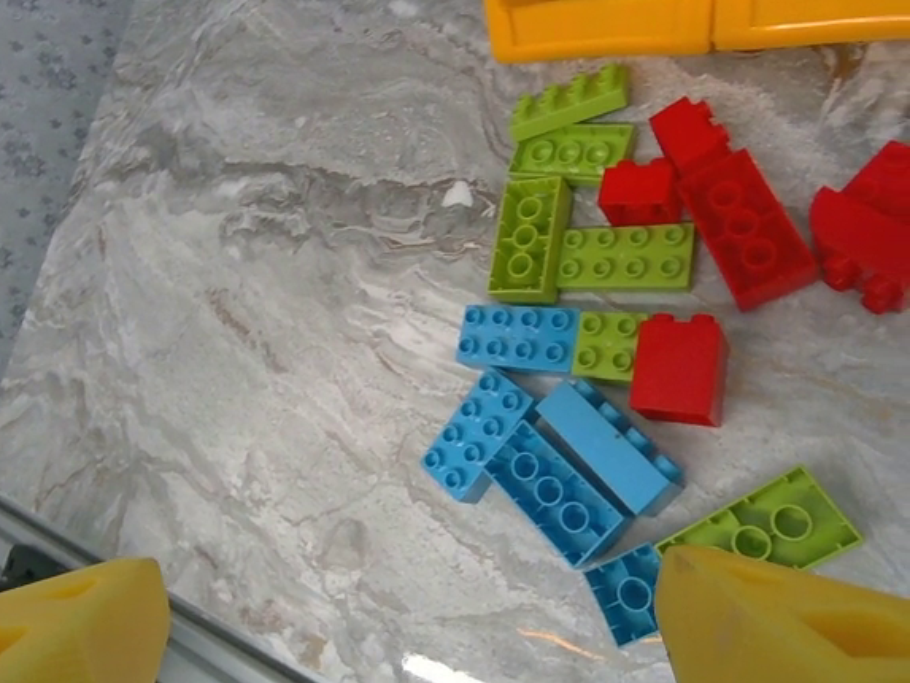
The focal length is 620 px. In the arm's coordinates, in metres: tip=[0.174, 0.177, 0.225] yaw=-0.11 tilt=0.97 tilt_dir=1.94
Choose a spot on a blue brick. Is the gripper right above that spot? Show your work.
Blue brick: pixel (545, 485)
Going straight down, the gripper lands at: (697, 582)
Offset right in the picture ≈ -0.054 m
Offset up in the picture ≈ 0.044 m
Picture right, in the arm's axes = (cos(yaw), sin(yaw)) = (cos(-0.11), sin(-0.11)) = (0.994, -0.110)
Picture up, in the arm's axes = (-sin(yaw), cos(yaw)) = (0.110, 0.994)
Move = offset right * picture right + offset up * picture up = -0.054 * (0.994, -0.110) + 0.044 * (0.110, 0.994) = (-0.049, 0.050) m
Goal = tip + move = (0.174, 0.177) + (-0.049, 0.050) = (0.125, 0.227) m
Length of the move = sqrt((-0.049)^2 + 0.050^2) = 0.070 m
Lined up (within 0.02 m)? 0.070 >= 0.02, so no
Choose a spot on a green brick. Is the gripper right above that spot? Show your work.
Green brick: pixel (534, 204)
Going straight down, the gripper lands at: (697, 582)
Offset right in the picture ≈ -0.042 m
Offset up in the picture ≈ 0.190 m
Picture right, in the arm's axes = (cos(yaw), sin(yaw)) = (cos(-0.11), sin(-0.11)) = (0.994, -0.110)
Picture up, in the arm's axes = (-sin(yaw), cos(yaw)) = (0.110, 0.994)
Move = offset right * picture right + offset up * picture up = -0.042 * (0.994, -0.110) + 0.190 * (0.110, 0.994) = (-0.021, 0.193) m
Goal = tip + move = (0.174, 0.177) + (-0.021, 0.193) = (0.153, 0.370) m
Length of the move = sqrt((-0.021)^2 + 0.193^2) = 0.194 m
Lined up (within 0.02 m)? 0.194 >= 0.02, so no
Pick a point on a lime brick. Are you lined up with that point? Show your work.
Lime brick: pixel (601, 258)
Going straight down, the gripper lands at: (697, 582)
Offset right in the picture ≈ -0.014 m
Offset up in the picture ≈ 0.151 m
Picture right, in the arm's axes = (cos(yaw), sin(yaw)) = (cos(-0.11), sin(-0.11)) = (0.994, -0.110)
Picture up, in the arm's axes = (-sin(yaw), cos(yaw)) = (0.110, 0.994)
Move = offset right * picture right + offset up * picture up = -0.014 * (0.994, -0.110) + 0.151 * (0.110, 0.994) = (0.003, 0.152) m
Goal = tip + move = (0.174, 0.177) + (0.003, 0.152) = (0.177, 0.329) m
Length of the move = sqrt(0.003^2 + 0.152^2) = 0.152 m
Lined up (within 0.02 m)? 0.152 >= 0.02, so no
